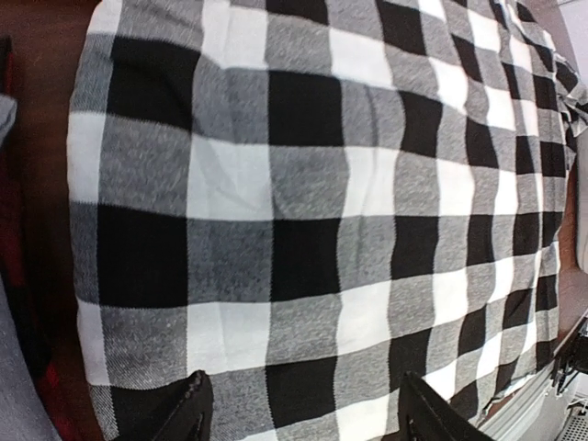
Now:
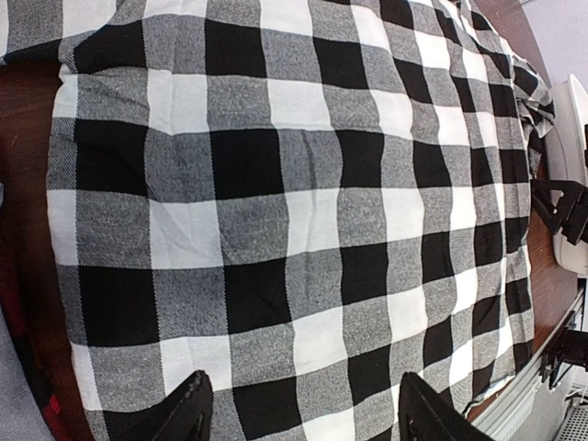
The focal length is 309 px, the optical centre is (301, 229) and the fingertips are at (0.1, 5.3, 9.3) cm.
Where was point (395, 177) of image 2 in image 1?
[449, 150]
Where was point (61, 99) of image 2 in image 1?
[100, 13]
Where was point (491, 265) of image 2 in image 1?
[528, 257]
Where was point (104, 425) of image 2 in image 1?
[110, 404]
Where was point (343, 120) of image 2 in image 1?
[404, 82]
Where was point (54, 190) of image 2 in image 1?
[79, 113]
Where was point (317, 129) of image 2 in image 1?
[379, 85]
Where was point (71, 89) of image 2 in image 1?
[114, 4]
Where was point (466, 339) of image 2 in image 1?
[497, 331]
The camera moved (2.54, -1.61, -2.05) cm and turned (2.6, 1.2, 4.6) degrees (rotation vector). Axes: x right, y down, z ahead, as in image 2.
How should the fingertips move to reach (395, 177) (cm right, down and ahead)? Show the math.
Same point in image 1: (449, 150)
Lens distortion: too large to triangulate
Depth by eye ≈ 21.9 cm
Right of the camera ≈ 6.9 cm
Down from the camera ≈ -3.8 cm
From the fingertips = (right, down, depth) - fingertips = (6.9, -3.8, 21.9) - (0.1, 5.3, 9.3) = (6.8, -9.1, 12.6) cm
Between the fingers? no
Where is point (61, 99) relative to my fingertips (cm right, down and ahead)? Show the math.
Same point in image 1: (100, 13)
Lens distortion: too large to triangulate
Depth by eye ≈ 11.5 cm
Right of the camera ≈ -12.3 cm
Down from the camera ≈ -6.6 cm
From the fingertips = (right, down, depth) - fingertips = (-12.3, -6.6, 11.5) - (0.1, 5.3, 9.3) = (-12.4, -11.9, 2.2) cm
Between the fingers? no
